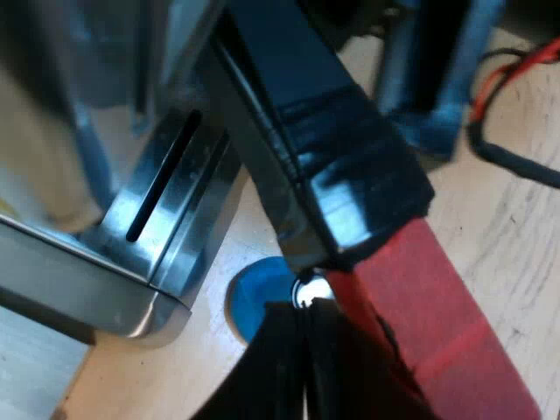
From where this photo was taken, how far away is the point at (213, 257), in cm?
I'd estimate 25.1cm.

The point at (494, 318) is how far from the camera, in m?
I'd estimate 0.322m.

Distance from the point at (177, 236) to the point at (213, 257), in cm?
approx 3.5cm

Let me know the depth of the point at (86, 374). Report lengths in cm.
Roughly 25.0cm.

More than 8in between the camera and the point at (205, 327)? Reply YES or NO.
YES

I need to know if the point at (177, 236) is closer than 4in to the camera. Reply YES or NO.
NO

